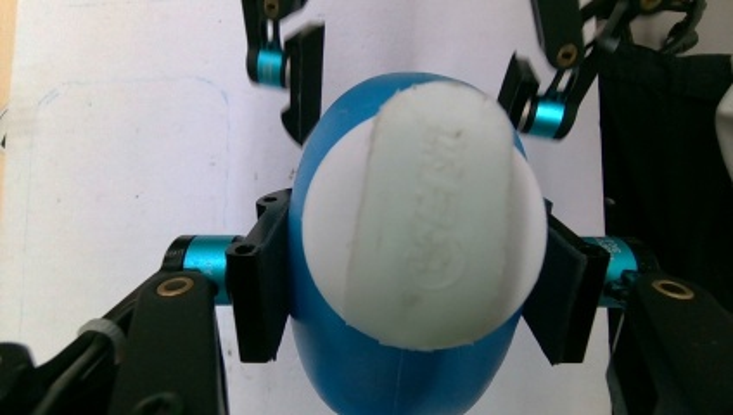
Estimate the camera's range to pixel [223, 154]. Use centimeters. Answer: 31.3 centimeters.
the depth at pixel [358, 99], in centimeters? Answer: 8.8 centimeters.
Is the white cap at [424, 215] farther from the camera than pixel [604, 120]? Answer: No.
